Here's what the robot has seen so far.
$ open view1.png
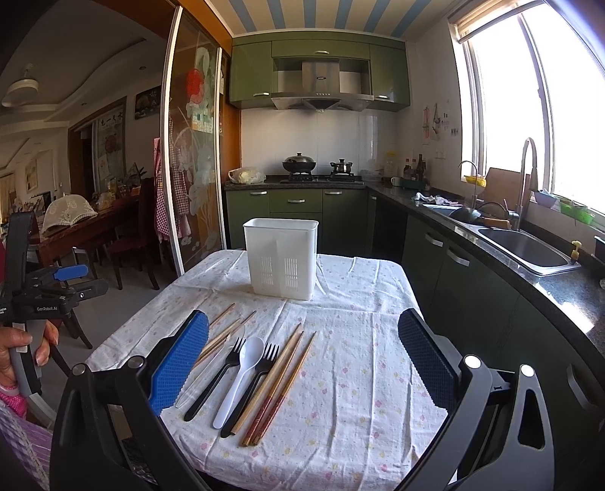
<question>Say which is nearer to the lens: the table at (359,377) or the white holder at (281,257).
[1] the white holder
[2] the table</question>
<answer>2</answer>
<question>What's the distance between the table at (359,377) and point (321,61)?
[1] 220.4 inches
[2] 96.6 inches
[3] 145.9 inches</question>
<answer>2</answer>
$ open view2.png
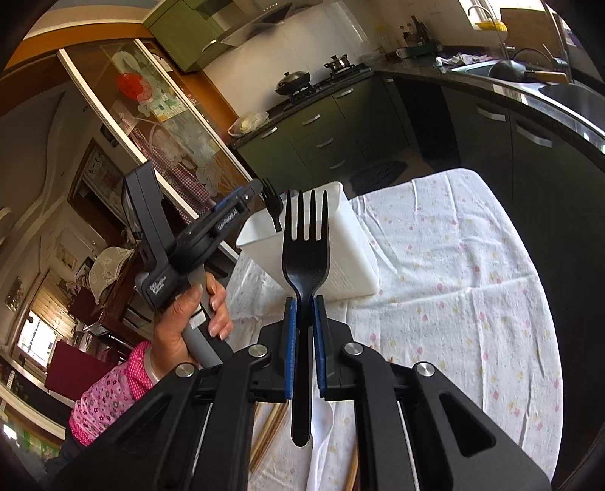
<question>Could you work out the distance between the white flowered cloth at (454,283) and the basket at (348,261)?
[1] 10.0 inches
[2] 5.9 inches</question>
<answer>2</answer>
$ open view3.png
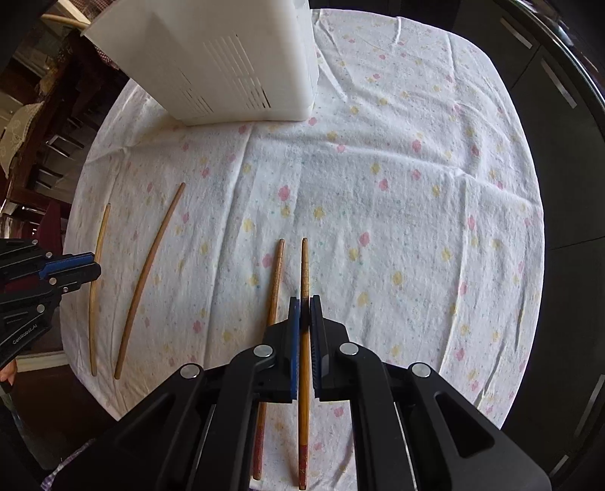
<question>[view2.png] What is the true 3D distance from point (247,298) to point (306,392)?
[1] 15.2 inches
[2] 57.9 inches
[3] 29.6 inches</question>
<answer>1</answer>
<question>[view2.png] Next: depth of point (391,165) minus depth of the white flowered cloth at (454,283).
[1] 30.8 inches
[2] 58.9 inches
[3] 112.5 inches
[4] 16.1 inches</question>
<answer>2</answer>
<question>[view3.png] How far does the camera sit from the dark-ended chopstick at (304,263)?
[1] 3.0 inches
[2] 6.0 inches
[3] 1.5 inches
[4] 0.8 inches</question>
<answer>2</answer>
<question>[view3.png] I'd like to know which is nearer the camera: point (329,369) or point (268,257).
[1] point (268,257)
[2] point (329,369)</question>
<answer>2</answer>
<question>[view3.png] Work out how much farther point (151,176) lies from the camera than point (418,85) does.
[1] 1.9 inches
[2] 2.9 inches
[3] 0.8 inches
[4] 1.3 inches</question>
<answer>4</answer>
